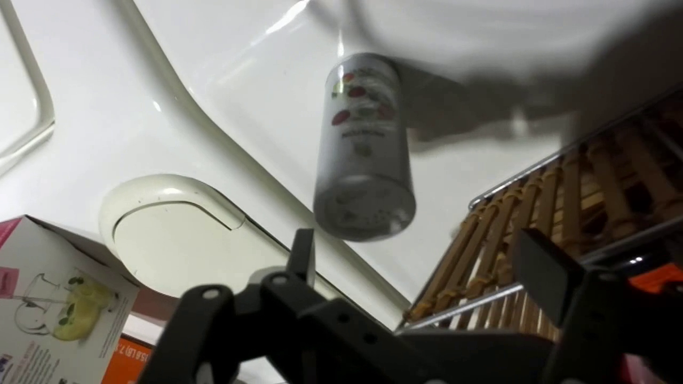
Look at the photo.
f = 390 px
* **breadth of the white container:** 4 centimeters.
